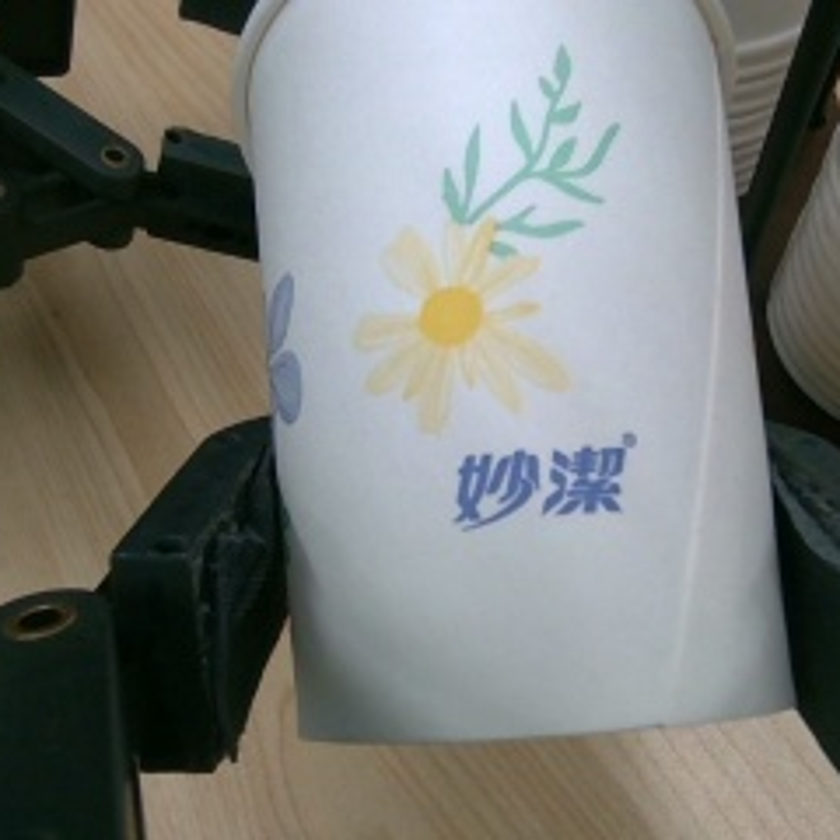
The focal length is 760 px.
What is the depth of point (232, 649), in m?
0.073
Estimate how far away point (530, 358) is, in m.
0.072
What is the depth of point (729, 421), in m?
0.077
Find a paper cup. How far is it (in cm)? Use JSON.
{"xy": [516, 386], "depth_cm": 7.2}
